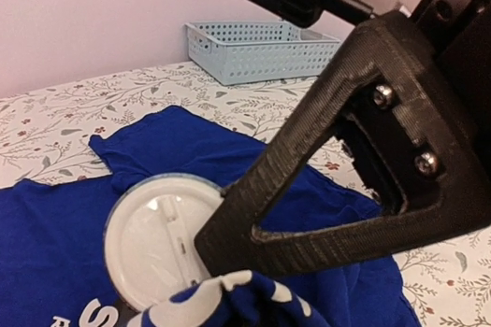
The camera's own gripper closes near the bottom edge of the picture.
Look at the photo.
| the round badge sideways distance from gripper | 26 millimetres left. |
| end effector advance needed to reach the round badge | 5 millimetres. |
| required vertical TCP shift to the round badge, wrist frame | 33 millimetres up. |
